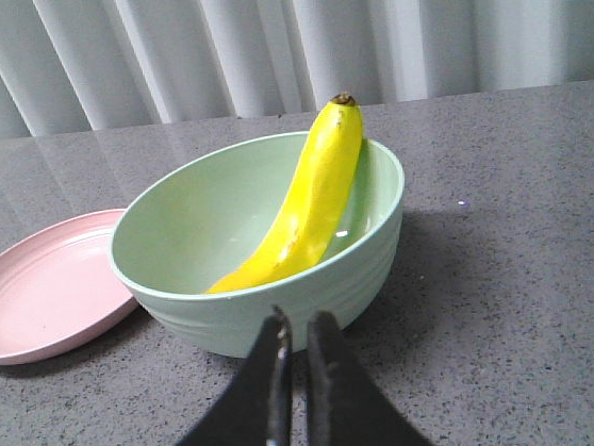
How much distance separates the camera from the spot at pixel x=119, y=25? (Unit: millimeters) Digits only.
757
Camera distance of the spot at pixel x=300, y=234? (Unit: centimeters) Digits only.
37.2
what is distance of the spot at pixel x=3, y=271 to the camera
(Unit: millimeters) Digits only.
511
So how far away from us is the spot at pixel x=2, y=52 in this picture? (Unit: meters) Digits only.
0.817
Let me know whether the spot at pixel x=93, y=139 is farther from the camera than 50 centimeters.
yep
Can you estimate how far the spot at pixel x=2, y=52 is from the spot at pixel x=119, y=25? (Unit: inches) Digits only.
8.5
